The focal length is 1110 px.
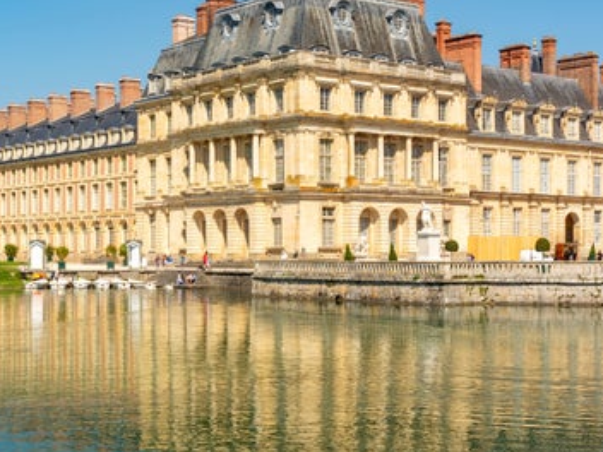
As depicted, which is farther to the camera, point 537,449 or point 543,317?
point 543,317

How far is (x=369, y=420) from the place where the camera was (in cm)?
1922

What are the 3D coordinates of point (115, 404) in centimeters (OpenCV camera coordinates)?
(-350, 337, 2059)

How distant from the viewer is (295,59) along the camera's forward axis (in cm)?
6179

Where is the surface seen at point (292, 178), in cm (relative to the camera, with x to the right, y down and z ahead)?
(-54, -263, 6208)

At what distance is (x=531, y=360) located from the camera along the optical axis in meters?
28.2

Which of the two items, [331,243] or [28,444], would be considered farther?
[331,243]

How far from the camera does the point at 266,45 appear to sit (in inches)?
2575

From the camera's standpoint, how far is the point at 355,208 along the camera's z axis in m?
63.5

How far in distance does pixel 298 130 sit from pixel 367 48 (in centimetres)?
724

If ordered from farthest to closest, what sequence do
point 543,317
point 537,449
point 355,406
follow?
point 543,317, point 355,406, point 537,449

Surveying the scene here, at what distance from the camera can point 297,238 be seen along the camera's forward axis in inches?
2448

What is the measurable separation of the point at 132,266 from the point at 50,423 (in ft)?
172

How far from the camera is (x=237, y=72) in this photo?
66.0 meters

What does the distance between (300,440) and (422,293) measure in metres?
30.0

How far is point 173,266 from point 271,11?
16390mm

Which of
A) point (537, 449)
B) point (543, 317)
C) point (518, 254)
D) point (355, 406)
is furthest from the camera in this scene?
point (518, 254)

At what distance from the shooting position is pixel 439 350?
30440 millimetres

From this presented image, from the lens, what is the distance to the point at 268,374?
25.2m

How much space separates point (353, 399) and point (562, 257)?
48.7 metres

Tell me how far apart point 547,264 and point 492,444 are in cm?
3064

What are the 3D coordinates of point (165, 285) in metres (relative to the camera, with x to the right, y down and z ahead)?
(-7.95, 3.44, 64.21)

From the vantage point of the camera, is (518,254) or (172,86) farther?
(172,86)
